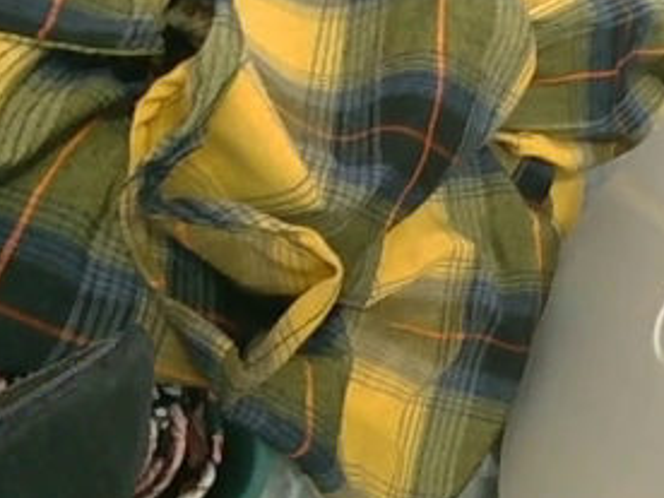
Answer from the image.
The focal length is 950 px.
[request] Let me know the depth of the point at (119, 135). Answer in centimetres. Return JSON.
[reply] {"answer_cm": 29.1}
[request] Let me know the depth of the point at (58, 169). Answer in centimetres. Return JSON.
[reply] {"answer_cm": 27.8}
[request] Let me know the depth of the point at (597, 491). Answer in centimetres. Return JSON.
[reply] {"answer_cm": 32.9}
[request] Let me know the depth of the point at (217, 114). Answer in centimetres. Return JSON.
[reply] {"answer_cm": 26.8}
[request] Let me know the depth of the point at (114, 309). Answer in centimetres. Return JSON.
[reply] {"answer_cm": 27.4}
